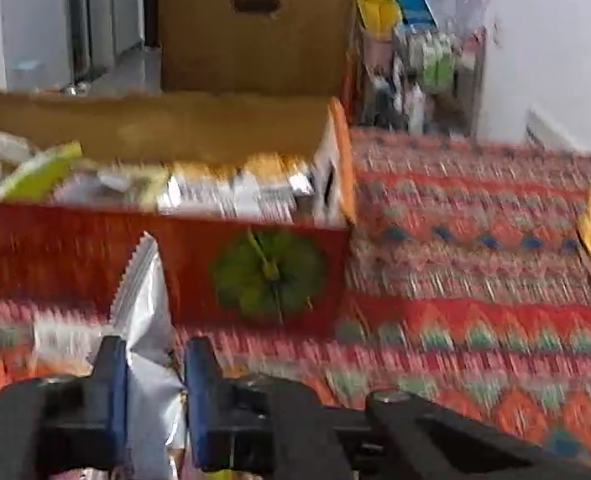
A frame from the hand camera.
Of the spot at pixel <139, 214> and the spot at pixel <225, 206>, the one with the larger depth is the spot at pixel <225, 206>.
Of the spot at pixel <552, 114> and the spot at pixel <506, 127>, nearest the camera position is the spot at pixel <552, 114>.
The z-distance from the camera to the spot at pixel <335, 14> is 114cm.
From the camera's viewpoint, the farther of the spot at pixel <13, 118> and the spot at pixel <404, 30> is the spot at pixel <404, 30>.
The Euclidean distance from the spot at pixel <225, 206> to the spot at pixel <552, 114> measures 112cm.
